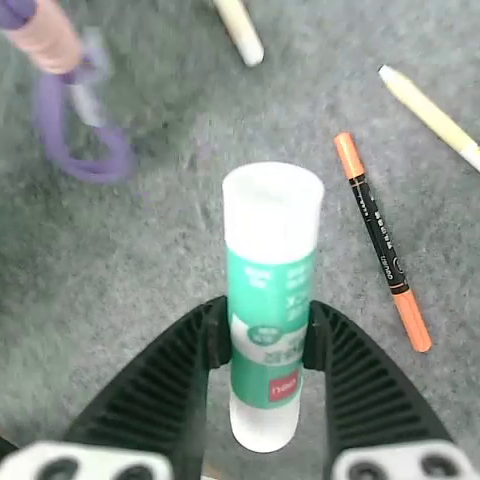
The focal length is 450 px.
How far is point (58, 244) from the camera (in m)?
0.252
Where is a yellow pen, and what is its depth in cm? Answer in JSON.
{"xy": [466, 145], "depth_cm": 26.5}
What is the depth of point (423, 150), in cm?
26.9
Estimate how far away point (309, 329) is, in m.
0.121
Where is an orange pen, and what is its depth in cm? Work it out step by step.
Location: (381, 241)
Opposite edges: (339, 133), (424, 351)
Span in pixels = √((424 - 339)² + (351 - 133)²) = 234 px
Real span ≈ 13.9 cm
Distance = focal length · real span / span in pixels = 450 · 13.9 / 234 = 26.7 cm
